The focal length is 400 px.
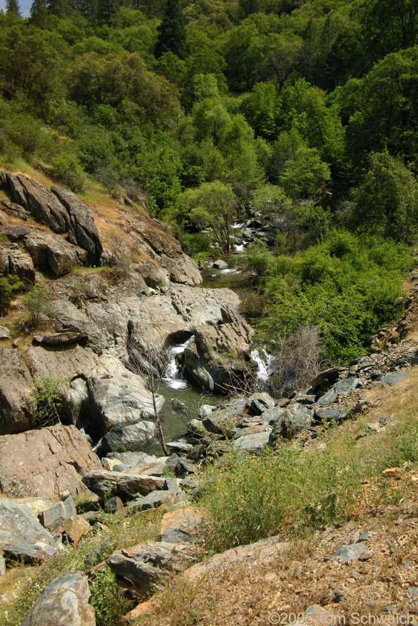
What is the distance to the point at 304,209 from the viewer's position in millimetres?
26625

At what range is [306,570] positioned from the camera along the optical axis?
3.94m

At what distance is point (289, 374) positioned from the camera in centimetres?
1445

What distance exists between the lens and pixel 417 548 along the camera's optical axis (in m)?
3.78

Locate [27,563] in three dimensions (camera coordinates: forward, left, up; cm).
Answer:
(637, 286, -395)

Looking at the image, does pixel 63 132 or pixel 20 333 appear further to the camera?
pixel 63 132

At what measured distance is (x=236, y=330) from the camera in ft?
59.0

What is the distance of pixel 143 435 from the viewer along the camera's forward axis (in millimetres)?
13266

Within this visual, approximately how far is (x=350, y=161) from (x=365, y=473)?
101ft

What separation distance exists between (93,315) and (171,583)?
14639 millimetres

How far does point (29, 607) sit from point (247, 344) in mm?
13186

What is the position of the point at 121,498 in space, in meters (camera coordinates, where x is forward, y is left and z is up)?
(9.54, 2.07, -4.39)

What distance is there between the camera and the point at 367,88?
27766 millimetres

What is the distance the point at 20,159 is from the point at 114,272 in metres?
8.10

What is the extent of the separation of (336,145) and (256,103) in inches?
716

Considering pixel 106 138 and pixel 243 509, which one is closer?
pixel 243 509

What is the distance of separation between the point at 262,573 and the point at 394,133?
29.4 meters

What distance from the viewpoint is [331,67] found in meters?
50.7

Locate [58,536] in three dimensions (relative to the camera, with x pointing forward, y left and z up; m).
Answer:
(7.57, 2.81, -4.18)

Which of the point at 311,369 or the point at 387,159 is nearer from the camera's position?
the point at 311,369

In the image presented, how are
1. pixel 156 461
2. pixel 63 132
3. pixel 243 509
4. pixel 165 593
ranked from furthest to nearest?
pixel 63 132
pixel 156 461
pixel 243 509
pixel 165 593

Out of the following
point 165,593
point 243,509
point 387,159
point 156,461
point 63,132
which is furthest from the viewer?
point 63,132

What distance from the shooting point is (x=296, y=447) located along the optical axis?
6.99 meters
